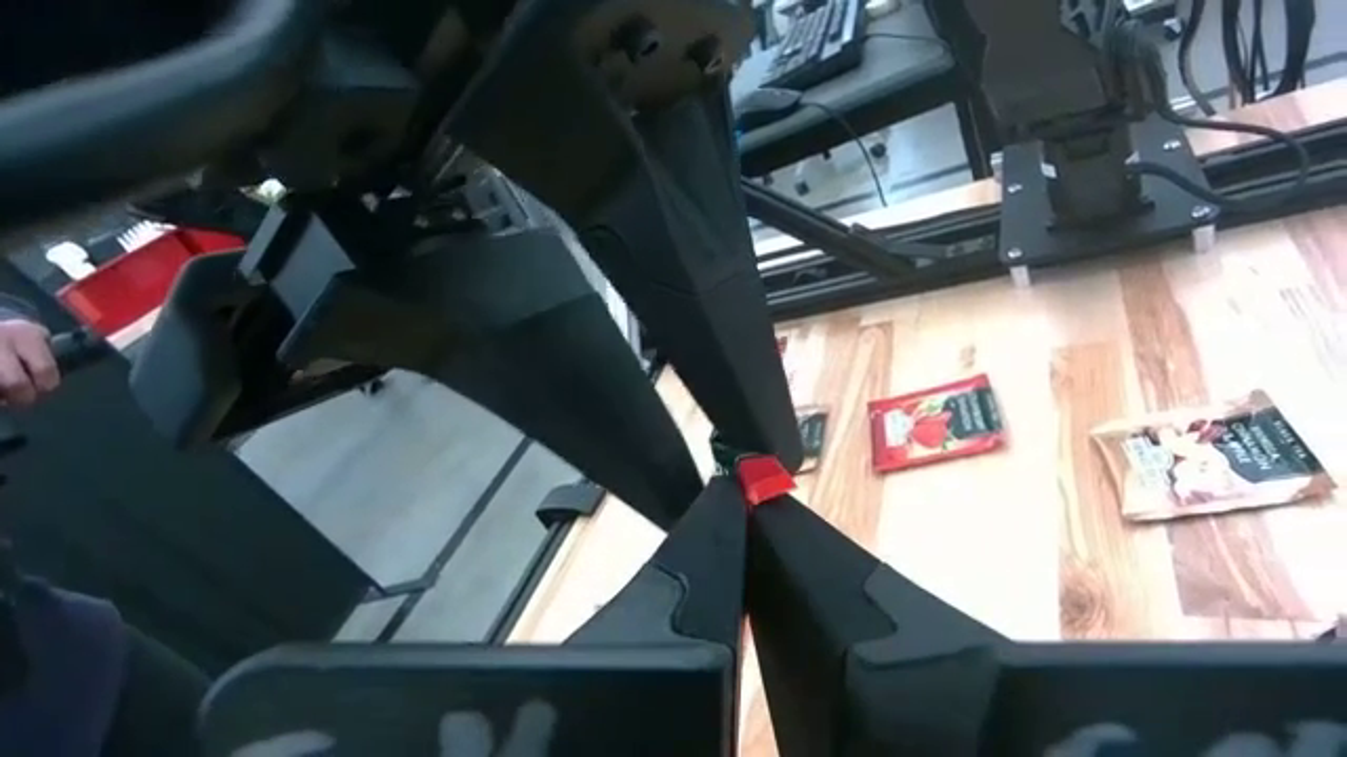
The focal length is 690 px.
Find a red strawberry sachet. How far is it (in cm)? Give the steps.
Position in the image: (933, 423)
Edges: (871, 440), (996, 410)
Span in pixels = √((996 − 871)² + (440 − 410)²) = 129 px
Physical span ≈ 7.4 cm
Depth = focal length × physical span ÷ span in pixels = 690 × 7.4 ÷ 129 = 39.6 cm
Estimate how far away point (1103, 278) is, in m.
0.449
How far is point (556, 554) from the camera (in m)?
0.487
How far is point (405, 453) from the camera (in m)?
2.933
